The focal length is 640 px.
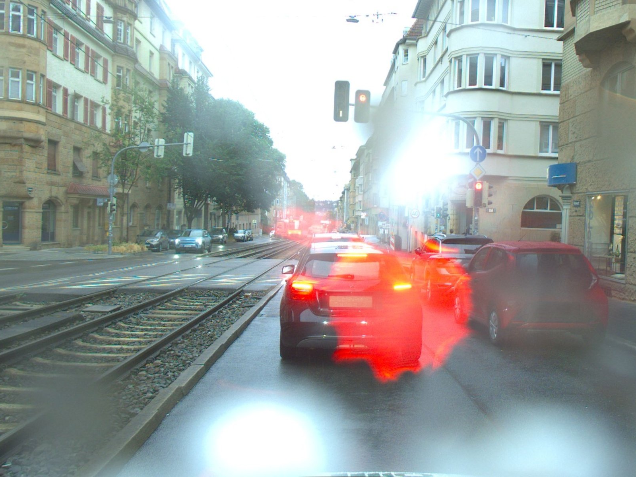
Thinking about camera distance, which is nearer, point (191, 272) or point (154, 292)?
point (154, 292)

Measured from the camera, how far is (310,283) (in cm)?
759

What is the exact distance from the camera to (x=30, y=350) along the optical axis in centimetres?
845

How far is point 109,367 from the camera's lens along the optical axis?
26.1 ft

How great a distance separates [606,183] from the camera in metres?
15.9

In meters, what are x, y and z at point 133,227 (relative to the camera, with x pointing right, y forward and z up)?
(-15.25, 53.98, 0.83)

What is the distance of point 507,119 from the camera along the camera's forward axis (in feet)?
111

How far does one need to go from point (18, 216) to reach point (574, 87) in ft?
123

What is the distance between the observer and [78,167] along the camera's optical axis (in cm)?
4259

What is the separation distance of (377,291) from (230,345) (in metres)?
2.42

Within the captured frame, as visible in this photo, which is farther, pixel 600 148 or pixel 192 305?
pixel 600 148

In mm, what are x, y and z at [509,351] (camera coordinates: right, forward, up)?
(2665, 8838, -1498)

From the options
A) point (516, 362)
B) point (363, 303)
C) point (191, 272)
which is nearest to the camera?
point (363, 303)

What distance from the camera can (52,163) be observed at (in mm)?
38530

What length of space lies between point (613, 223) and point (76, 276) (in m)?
15.6

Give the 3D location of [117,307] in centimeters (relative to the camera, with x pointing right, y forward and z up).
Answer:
(-396, 1292, -131)

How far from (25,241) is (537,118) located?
28.5 metres

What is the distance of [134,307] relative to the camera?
1261 centimetres

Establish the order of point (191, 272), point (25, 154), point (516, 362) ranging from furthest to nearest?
point (25, 154)
point (191, 272)
point (516, 362)

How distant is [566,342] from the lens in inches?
347

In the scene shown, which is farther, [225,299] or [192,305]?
[225,299]

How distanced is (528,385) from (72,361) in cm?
610

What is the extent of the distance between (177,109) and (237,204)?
23456mm
